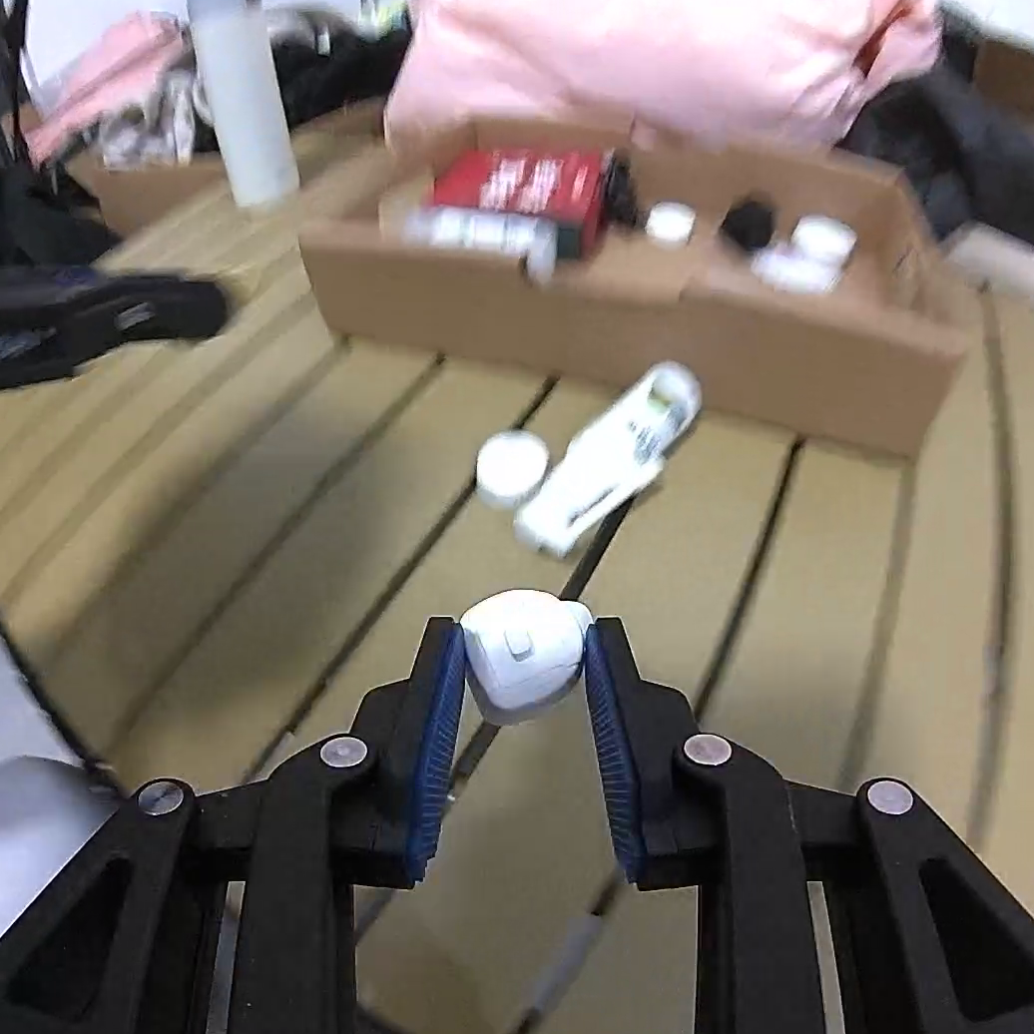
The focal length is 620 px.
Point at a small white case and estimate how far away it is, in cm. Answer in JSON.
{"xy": [521, 664], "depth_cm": 11.8}
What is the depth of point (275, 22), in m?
0.59
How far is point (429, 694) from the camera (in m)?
0.09
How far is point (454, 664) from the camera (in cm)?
10.7
